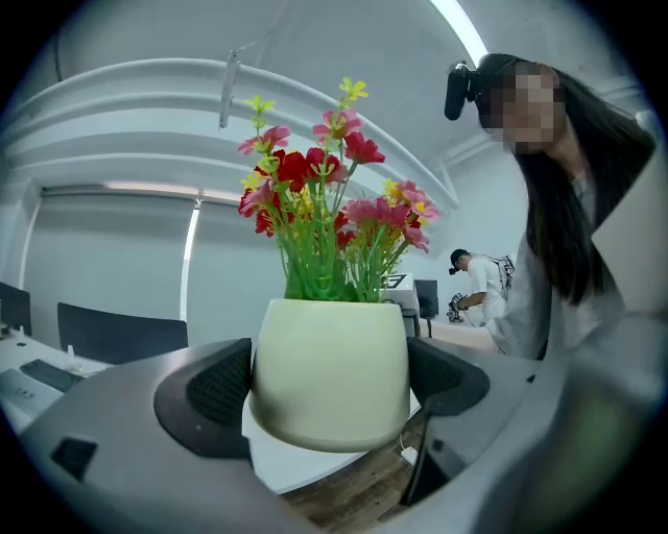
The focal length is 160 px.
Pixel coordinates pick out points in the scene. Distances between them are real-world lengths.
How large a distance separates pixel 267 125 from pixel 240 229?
28.16 inches

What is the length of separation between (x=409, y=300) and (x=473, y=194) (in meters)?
2.971

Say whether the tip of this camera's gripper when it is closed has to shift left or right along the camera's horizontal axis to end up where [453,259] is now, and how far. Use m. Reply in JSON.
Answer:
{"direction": "right", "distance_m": 1.179}

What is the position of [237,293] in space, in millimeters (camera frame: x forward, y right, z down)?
(946, -647, 189)

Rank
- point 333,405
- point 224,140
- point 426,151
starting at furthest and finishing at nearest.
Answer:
1. point 426,151
2. point 224,140
3. point 333,405

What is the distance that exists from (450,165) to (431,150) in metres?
0.393

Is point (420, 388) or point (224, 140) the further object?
point (224, 140)

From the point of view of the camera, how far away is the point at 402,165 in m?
1.131

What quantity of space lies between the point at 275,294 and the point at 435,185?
5.954 ft

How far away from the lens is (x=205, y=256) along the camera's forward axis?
86.4 centimetres

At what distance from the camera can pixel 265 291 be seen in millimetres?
1052

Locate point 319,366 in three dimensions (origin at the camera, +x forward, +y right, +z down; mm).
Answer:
(56, -6, 40)

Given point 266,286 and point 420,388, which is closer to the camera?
point 420,388

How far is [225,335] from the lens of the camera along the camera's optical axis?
0.853 metres

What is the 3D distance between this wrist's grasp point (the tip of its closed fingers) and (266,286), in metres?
1.076

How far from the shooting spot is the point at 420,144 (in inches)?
69.84

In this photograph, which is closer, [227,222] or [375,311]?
[375,311]

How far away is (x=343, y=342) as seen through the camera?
58 millimetres

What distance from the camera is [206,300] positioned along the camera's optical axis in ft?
2.720

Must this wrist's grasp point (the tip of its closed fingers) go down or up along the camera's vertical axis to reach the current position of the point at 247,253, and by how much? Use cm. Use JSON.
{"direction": "up", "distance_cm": 13.4}

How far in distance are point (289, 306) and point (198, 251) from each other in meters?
1.173

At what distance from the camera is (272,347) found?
63 millimetres

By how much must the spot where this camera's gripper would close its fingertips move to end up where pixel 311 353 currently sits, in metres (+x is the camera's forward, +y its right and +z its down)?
(-0.053, -0.017, -0.019)

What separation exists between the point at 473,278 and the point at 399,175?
44.35 inches

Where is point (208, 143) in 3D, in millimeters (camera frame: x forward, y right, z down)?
(687, -805, -780)

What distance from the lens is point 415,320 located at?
7.67 inches

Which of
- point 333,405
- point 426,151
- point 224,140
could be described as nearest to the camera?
point 333,405
